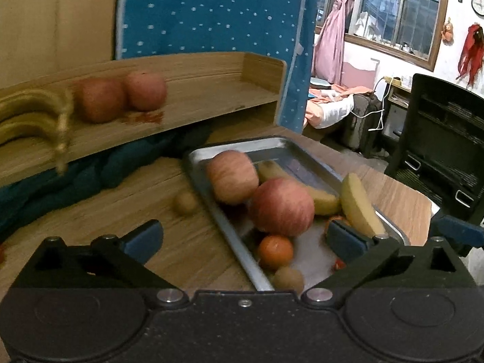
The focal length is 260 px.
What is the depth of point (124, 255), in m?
0.079
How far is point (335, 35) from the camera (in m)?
2.242
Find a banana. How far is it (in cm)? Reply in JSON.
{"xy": [358, 209], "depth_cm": 26.6}
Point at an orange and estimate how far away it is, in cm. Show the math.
Position in the image: (275, 250)
Endpoints: (257, 252), (293, 252)
Apparent span = 293 − 257 = 36 px
True span ≈ 3.3 cm
Distance = focal length × true span ÷ apparent span = 260 × 3.3 ÷ 36 = 23.8 cm
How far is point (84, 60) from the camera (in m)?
0.299
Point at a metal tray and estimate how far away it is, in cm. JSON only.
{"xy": [315, 258], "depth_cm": 25.0}
